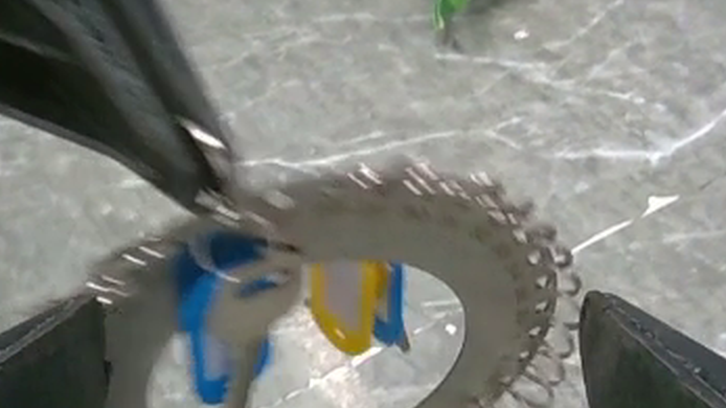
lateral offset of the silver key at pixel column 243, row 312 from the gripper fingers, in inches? Something like 0.9 in left.
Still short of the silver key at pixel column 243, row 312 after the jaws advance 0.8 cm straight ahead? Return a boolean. True
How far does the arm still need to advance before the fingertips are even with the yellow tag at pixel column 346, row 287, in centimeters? Roughly 2.9 cm.
